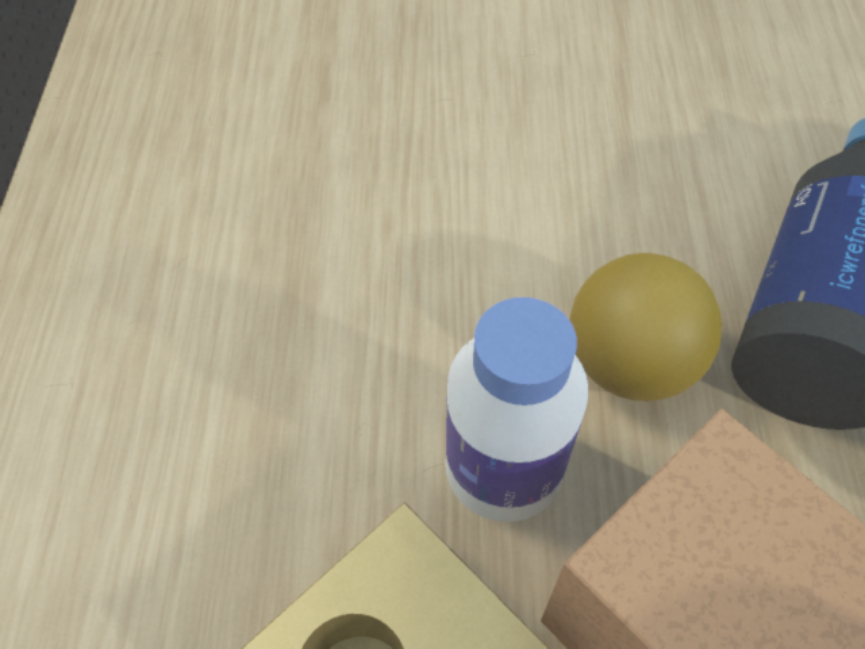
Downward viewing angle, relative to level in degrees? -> 57°.
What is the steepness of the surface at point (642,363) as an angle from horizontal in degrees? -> 62°.
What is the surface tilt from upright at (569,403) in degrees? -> 28°.
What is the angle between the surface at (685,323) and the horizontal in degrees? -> 35°.
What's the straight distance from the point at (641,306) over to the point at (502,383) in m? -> 0.081 m.
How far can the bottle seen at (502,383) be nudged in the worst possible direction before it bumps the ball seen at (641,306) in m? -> 0.019 m.
